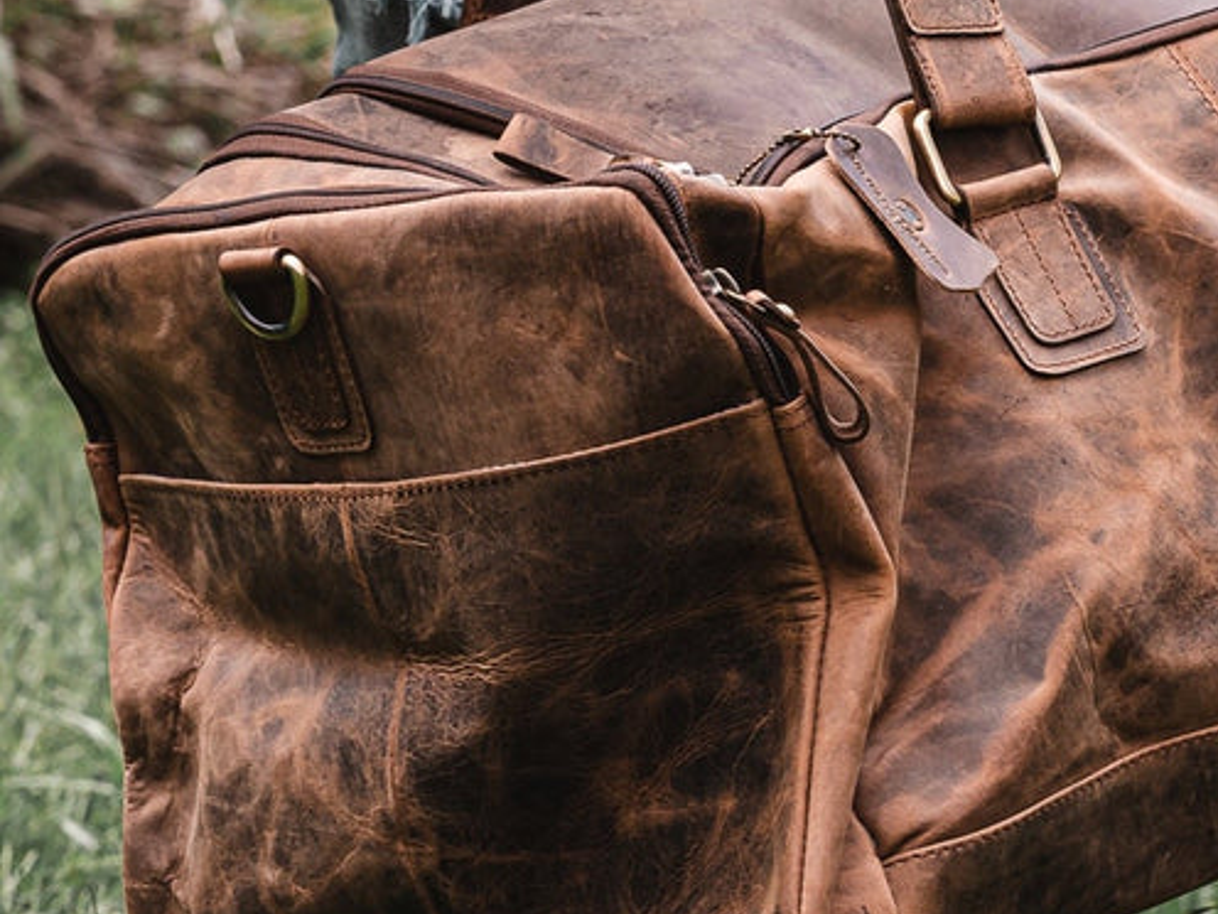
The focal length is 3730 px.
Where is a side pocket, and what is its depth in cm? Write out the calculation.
Pixel: (494, 728)
Opposite edges: (133, 809), (877, 640)
Size in the image = √((877 − 133)² + (809 − 640)²) = 763 px
Physical size ≈ 24.8 cm
Depth = focal length × physical size ÷ size in the image = 3730 × 24.8 ÷ 763 = 121.2 cm
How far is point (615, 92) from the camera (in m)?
1.311
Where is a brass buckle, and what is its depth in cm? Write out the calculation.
Pixel: (941, 168)
Opposite edges: (919, 153), (1057, 153)
Size in the image = 1057 − 919 = 138 px
Physical size ≈ 4.8 cm
Depth = focal length × physical size ÷ size in the image = 3730 × 4.8 ÷ 138 = 129.7 cm
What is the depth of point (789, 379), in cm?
120.1
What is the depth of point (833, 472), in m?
1.208
